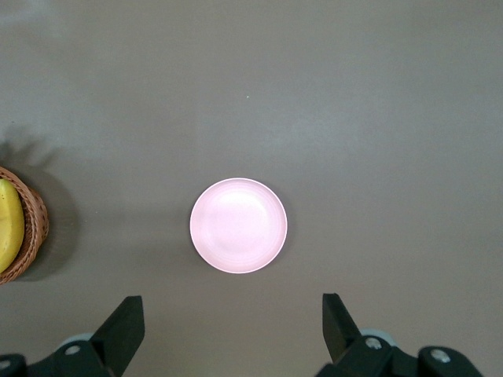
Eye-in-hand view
Query: which way does the banana need to move to get to the pink plate seen at (238, 217)? left or right?
(1) left (2) right
Result: 2
Query: Is the pink plate seen at (238, 217) narrow enough for a 8.8 centimeters grip?
(1) No (2) Yes
Result: 1
